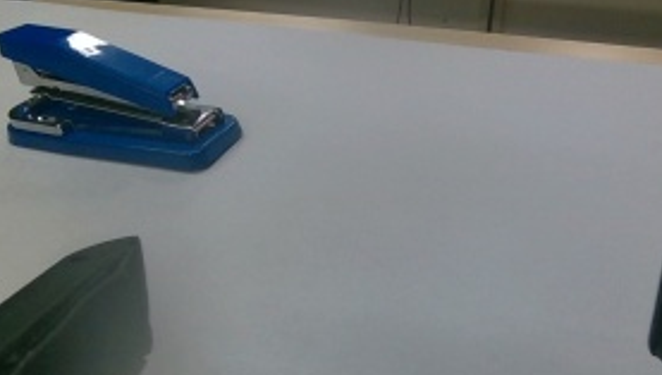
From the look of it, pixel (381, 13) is 149.2cm from the camera.
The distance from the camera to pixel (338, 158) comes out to 27.6cm.
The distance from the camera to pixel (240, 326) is 18.5cm.
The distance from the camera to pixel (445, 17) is 146.9cm.
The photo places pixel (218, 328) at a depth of 18.5cm.
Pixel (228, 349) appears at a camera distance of 17.6cm.
